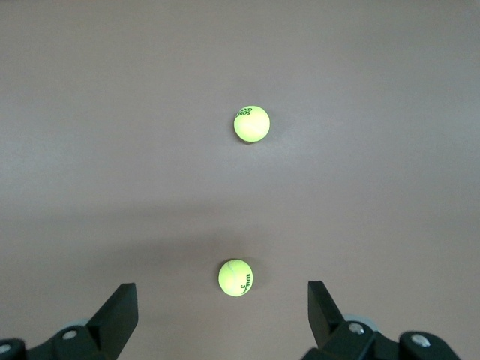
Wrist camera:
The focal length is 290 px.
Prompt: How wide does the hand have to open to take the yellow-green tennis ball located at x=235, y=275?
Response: 2.5 in.

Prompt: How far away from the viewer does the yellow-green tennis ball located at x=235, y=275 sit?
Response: 20.7 in.

